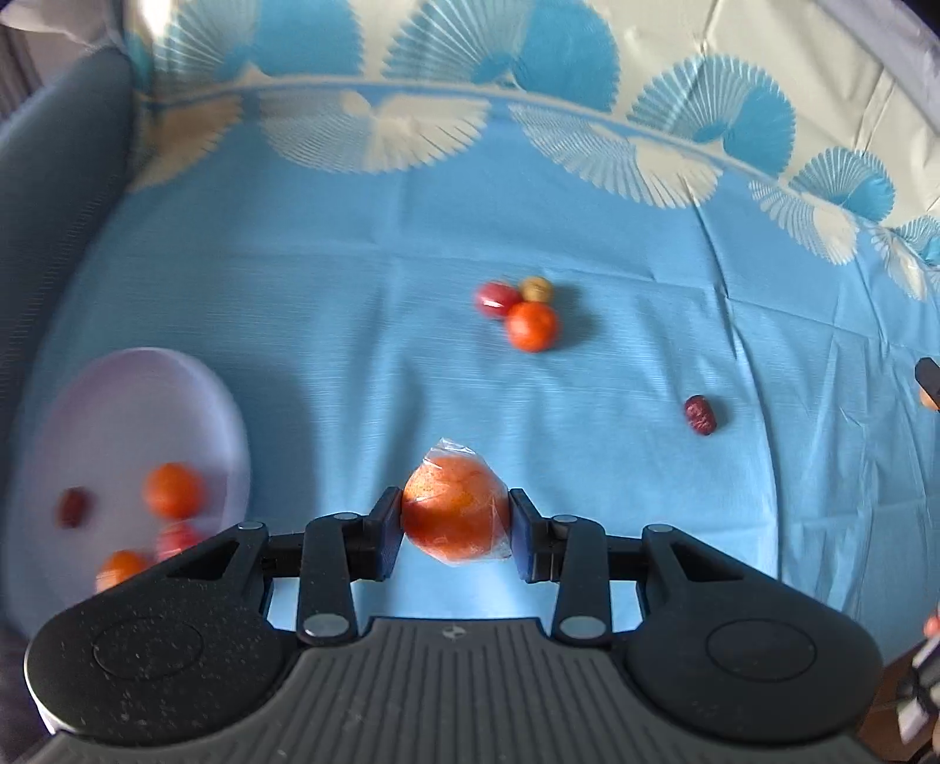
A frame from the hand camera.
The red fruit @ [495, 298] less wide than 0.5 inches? No
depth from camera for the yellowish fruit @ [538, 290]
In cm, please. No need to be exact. Somewhere near 31 centimeters.
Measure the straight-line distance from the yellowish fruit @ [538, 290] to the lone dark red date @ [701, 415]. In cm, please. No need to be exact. approx 15 centimeters
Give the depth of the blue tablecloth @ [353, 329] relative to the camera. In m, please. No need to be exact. I'd estimate 0.31 meters.
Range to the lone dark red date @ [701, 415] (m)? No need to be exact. Approximately 0.29 meters.
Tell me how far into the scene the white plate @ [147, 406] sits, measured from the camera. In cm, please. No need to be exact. 26 centimeters from the camera.
